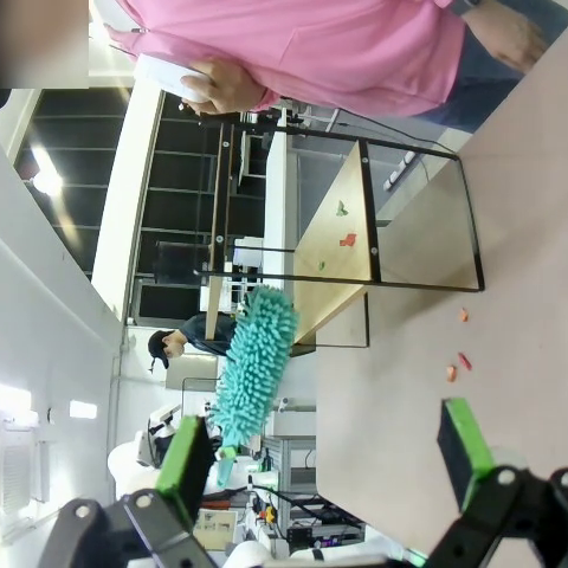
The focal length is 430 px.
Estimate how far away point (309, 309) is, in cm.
73.3
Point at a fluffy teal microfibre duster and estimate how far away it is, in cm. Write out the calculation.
Position in the image: (266, 324)
Opposite edges: (231, 445), (277, 289)
Size in pixels = sqrt((277 - 231)^2 + (445 - 289)^2) = 163 px
Actual size ≈ 26.6 cm
Distance = focal length * actual size / size in pixels = 430 * 26.6 / 163 = 70.2 cm
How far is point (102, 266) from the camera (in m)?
4.93
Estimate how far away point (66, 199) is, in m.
4.88
